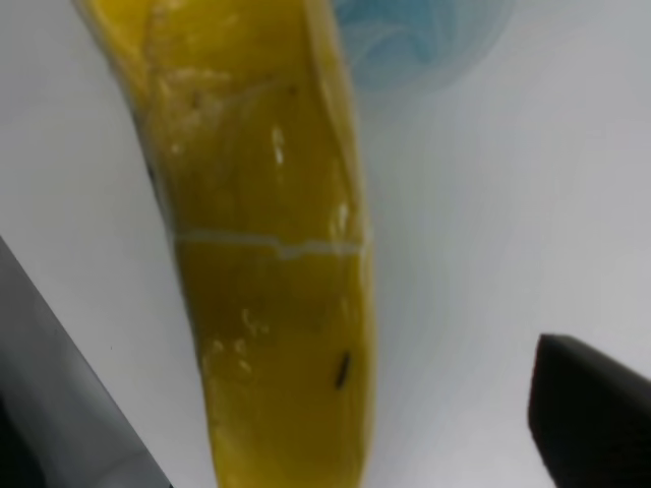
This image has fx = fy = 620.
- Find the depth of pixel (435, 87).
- about 11.3 in
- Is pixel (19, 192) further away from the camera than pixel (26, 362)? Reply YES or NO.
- NO
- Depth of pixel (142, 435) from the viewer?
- about 13.1 in
